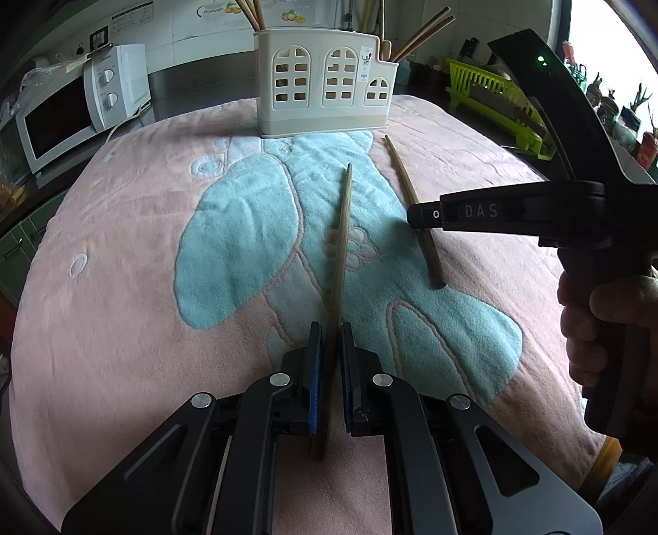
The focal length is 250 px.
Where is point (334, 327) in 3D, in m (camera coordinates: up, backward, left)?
(-0.032, -0.133, -0.002)

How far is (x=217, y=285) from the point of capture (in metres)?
0.142

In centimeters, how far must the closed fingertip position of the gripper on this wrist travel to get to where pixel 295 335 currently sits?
1.9

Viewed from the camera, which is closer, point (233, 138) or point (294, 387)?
point (294, 387)

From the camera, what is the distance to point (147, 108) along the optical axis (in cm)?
53.8

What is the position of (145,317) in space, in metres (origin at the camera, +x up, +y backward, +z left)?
(-0.031, -0.121, 0.112)

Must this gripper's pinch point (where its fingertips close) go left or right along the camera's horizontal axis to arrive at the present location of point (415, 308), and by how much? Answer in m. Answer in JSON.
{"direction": "right", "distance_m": 0.051}

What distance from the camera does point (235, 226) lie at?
0.574 feet

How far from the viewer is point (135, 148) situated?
27.9 cm

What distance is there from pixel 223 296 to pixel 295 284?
0.043 metres

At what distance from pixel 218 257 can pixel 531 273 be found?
9.86 inches

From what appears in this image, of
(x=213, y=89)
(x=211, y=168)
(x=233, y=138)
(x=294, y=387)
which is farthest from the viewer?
(x=213, y=89)

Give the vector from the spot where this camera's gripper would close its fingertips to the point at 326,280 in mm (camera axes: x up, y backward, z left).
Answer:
(26, -23, 3)

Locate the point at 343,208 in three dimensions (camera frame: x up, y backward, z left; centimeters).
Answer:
(4.5, -19.5, -0.9)

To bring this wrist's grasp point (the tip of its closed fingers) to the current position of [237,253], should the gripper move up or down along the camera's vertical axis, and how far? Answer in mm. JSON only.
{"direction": "up", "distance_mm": 43}

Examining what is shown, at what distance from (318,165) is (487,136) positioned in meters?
0.545

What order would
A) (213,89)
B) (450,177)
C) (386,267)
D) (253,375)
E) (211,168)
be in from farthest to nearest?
1. (213,89)
2. (450,177)
3. (211,168)
4. (386,267)
5. (253,375)

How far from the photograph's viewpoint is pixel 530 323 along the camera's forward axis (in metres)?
0.141

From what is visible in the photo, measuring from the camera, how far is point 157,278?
0.456 feet

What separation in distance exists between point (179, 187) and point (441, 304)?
243 mm

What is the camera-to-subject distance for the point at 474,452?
42 mm

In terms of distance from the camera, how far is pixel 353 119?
1.002ft

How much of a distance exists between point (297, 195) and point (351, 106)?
183 mm

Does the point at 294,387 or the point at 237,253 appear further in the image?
the point at 237,253

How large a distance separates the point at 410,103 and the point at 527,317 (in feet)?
1.779

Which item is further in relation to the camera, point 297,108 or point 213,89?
point 213,89

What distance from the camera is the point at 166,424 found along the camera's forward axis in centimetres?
5.0
